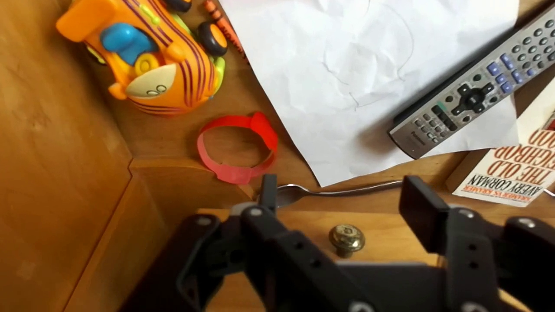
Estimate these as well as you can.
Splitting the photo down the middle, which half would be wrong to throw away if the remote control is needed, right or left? right
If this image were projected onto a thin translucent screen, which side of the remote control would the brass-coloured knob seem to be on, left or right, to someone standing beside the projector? left
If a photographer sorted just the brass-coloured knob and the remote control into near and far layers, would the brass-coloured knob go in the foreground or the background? the foreground
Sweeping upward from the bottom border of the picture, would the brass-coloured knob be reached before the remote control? yes
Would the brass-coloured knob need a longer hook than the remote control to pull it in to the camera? no
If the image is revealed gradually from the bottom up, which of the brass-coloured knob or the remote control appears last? the remote control
